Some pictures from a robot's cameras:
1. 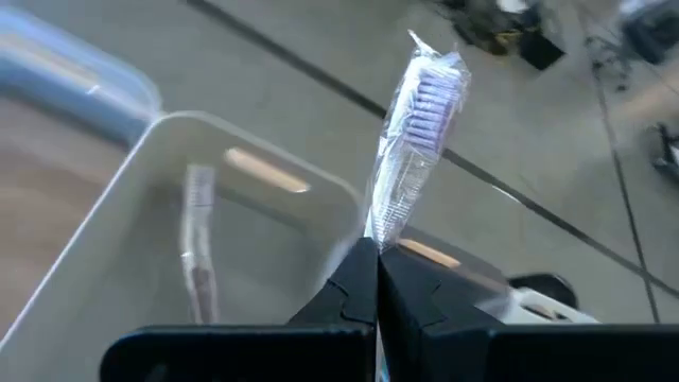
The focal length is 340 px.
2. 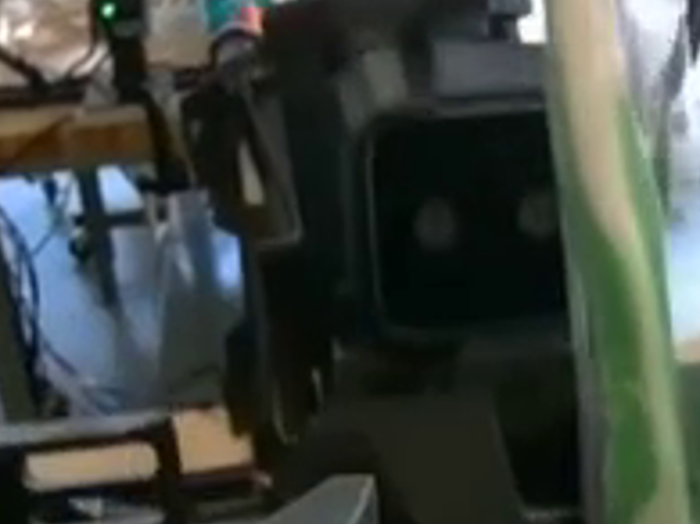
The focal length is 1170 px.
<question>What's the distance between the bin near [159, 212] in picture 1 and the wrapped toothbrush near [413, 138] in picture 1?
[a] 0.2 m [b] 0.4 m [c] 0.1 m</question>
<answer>a</answer>
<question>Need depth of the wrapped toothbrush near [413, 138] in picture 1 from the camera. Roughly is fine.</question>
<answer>0.1 m</answer>
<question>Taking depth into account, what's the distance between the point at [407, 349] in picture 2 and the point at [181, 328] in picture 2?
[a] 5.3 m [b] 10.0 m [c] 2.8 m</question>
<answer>c</answer>
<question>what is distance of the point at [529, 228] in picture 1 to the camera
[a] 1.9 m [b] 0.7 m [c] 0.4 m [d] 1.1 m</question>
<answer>a</answer>
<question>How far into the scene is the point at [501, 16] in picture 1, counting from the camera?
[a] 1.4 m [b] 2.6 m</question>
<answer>b</answer>
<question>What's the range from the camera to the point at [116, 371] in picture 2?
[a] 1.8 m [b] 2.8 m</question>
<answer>b</answer>
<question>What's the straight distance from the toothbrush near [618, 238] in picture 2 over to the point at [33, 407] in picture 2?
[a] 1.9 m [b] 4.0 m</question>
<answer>a</answer>
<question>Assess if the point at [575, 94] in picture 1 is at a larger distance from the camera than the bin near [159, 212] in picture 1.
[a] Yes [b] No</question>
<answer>a</answer>
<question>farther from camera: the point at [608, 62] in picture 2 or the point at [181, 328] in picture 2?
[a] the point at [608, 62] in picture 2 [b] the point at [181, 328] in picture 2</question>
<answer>b</answer>
